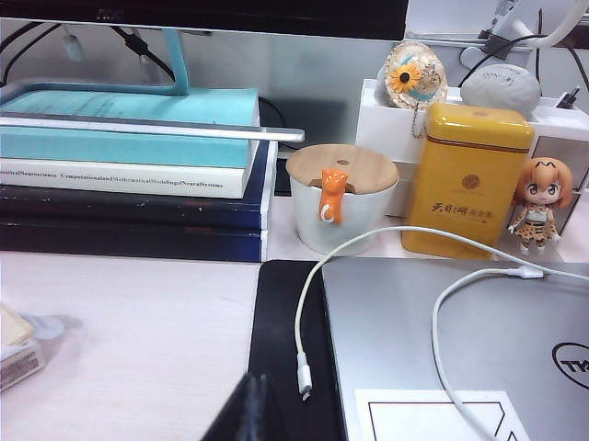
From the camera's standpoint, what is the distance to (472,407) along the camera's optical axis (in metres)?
0.24

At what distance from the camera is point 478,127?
1.135 feet

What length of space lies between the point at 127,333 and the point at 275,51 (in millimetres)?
411

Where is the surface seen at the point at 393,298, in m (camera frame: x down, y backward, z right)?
(0.060, -0.316, 0.071)

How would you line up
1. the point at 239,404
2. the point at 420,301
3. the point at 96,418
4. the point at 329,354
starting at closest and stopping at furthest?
the point at 239,404 → the point at 96,418 → the point at 329,354 → the point at 420,301

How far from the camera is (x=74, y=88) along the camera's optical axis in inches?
18.72

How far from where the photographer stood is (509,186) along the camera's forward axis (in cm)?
36.4

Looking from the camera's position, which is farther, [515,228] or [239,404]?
[515,228]

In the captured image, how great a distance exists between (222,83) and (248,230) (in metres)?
0.29

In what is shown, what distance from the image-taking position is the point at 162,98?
0.46 metres

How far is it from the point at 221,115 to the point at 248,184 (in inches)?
3.16

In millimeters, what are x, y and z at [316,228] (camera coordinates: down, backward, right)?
(8, -381, 15)

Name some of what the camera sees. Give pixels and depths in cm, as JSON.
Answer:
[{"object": "packet", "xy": [18, 354], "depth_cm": 24.9}]

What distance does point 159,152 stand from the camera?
14.71 inches

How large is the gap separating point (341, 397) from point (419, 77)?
29.8 cm

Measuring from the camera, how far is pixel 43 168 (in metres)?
0.37

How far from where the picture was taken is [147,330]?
30.4 centimetres

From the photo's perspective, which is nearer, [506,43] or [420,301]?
[420,301]
